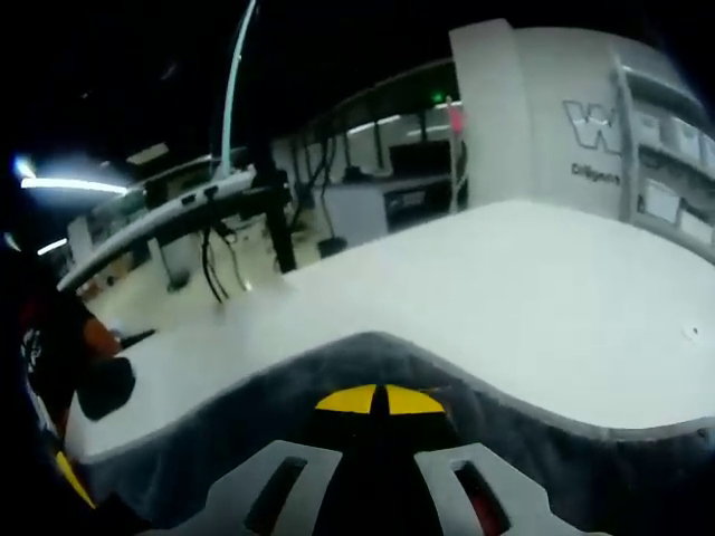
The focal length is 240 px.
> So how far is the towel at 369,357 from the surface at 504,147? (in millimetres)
2372 millimetres
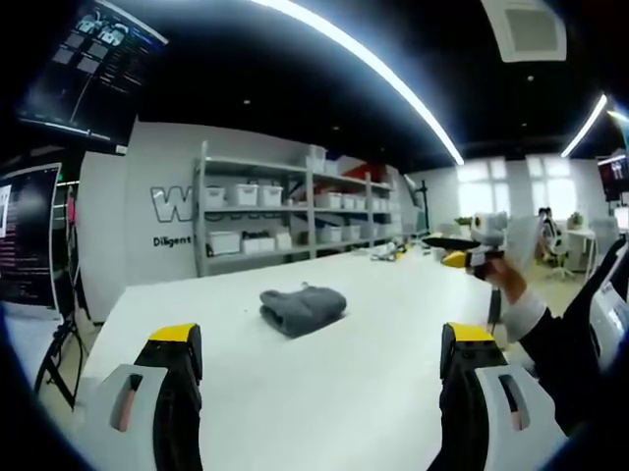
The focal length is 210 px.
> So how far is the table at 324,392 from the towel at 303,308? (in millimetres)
248 millimetres
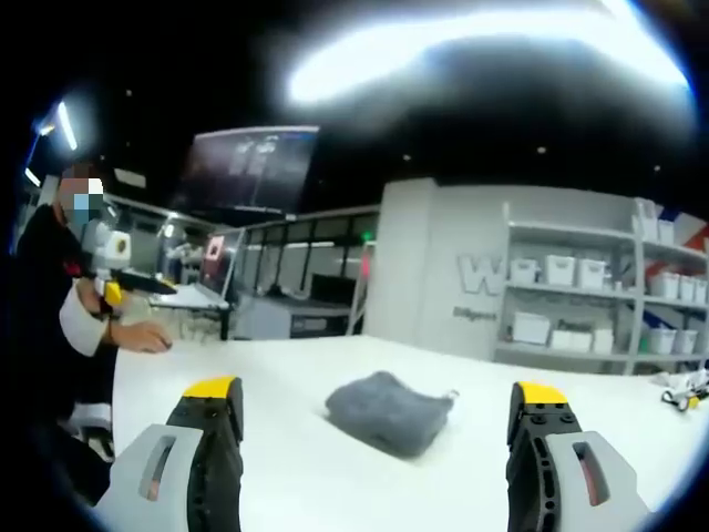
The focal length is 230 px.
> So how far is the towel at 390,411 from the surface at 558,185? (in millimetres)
3245 millimetres
